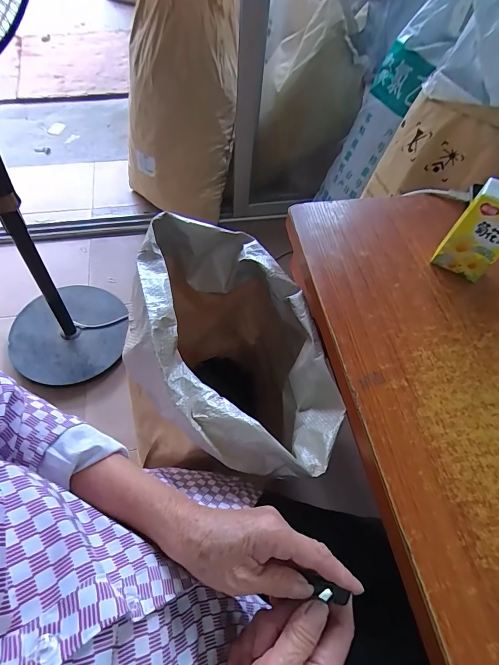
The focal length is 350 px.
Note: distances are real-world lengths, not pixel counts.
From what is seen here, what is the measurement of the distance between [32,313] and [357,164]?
3.461ft

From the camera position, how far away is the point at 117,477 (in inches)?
11.12

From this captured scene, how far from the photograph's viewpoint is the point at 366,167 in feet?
3.440

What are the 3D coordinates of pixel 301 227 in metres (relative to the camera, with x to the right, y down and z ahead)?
(0.072, -0.146, 0.522)

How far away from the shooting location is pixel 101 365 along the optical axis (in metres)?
0.991

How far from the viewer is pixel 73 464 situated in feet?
0.907

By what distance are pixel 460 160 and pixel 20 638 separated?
85.3 centimetres

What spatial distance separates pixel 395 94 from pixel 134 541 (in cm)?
113.1

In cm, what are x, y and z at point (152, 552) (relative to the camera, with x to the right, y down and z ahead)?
(-7.6, 17.4, 25.5)

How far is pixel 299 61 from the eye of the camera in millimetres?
1052

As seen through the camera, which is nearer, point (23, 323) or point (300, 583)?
point (300, 583)

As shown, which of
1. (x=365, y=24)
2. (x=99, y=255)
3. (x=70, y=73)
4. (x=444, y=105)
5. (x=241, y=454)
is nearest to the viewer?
(x=241, y=454)

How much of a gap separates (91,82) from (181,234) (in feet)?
5.883

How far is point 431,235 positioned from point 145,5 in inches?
39.68

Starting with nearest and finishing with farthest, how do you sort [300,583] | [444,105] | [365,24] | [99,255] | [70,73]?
[300,583]
[444,105]
[365,24]
[99,255]
[70,73]

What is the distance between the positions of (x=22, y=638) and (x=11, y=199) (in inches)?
29.78

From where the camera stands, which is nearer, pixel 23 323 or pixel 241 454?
pixel 241 454

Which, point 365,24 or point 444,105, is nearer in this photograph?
point 444,105

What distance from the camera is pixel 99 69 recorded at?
1.794m

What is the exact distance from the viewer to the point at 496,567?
1.023 ft

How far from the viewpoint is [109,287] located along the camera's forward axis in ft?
3.957

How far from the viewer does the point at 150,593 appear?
0.751ft

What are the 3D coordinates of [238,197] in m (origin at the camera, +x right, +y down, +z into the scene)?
(-0.045, -0.470, 1.300)
